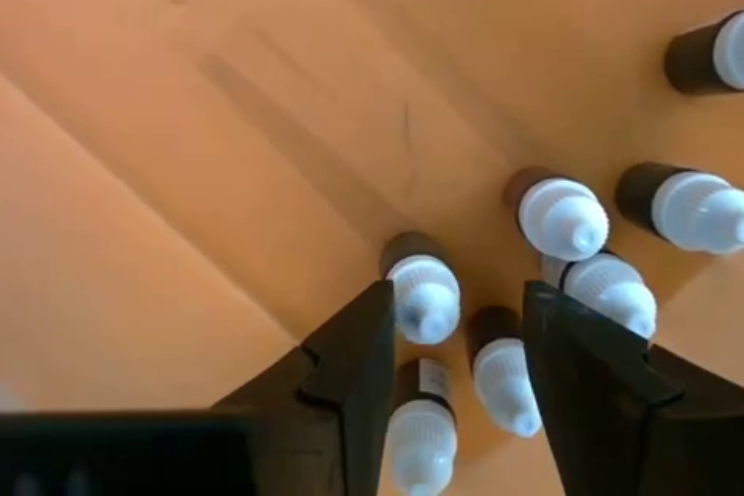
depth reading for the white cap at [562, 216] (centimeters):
11.0
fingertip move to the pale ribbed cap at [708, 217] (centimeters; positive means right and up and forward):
5.2, 1.6, 0.6
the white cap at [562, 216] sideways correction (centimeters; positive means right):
2.1
